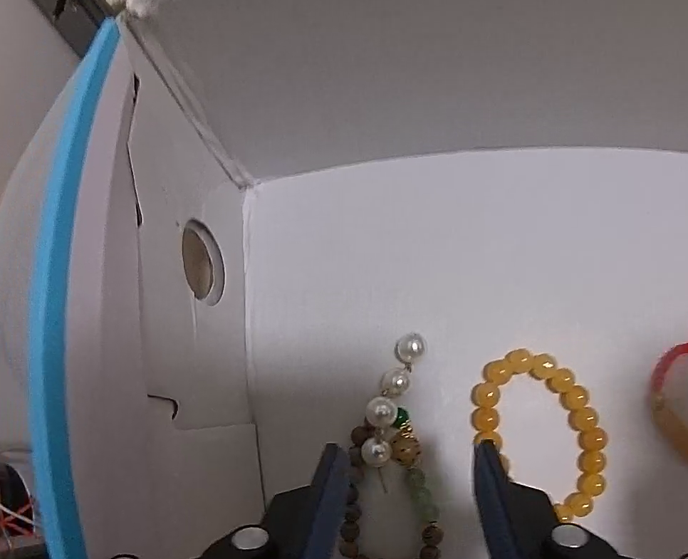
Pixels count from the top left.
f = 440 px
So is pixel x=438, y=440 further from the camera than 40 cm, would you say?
no
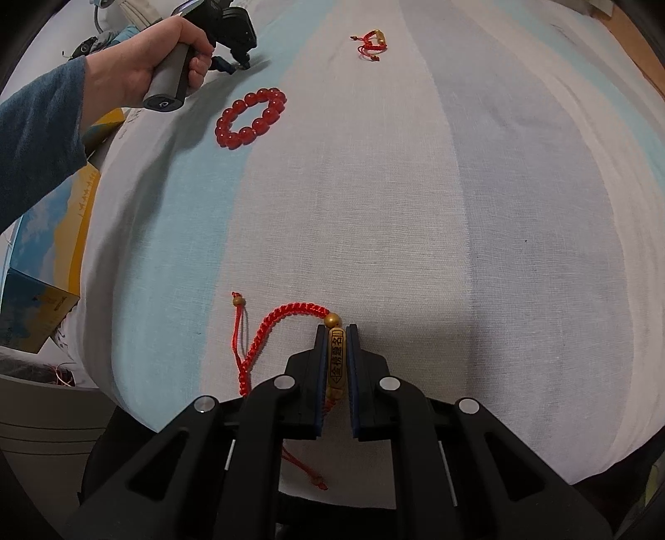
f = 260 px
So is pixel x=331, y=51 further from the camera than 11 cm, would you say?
yes
